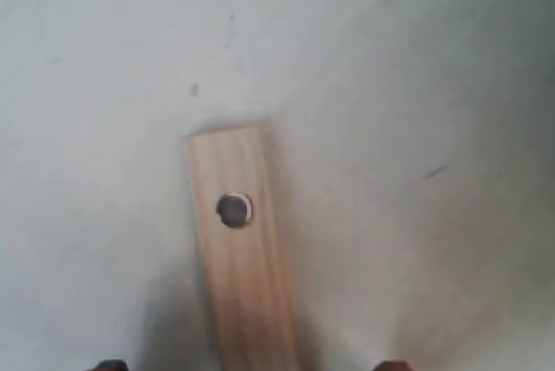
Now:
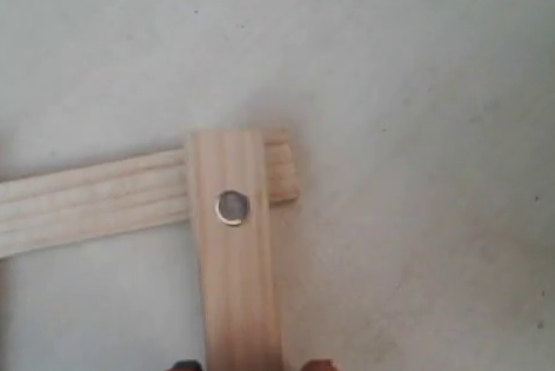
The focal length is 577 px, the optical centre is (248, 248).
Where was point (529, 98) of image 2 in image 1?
out of view
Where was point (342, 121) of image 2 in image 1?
out of view
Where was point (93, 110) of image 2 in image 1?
out of view
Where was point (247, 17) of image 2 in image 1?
out of view
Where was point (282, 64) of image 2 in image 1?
out of view
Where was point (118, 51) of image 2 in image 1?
out of view
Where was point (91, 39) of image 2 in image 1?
out of view
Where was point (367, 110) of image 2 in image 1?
out of view
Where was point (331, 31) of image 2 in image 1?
out of view
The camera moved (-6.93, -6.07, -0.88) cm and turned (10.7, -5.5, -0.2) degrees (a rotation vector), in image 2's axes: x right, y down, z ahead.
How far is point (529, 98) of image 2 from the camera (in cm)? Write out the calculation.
Same point in image 1: out of view, so can't triangulate
Depth ≈ 15.3 cm
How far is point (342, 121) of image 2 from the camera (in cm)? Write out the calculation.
Same point in image 1: out of view, so can't triangulate
Depth ≈ 15.1 cm
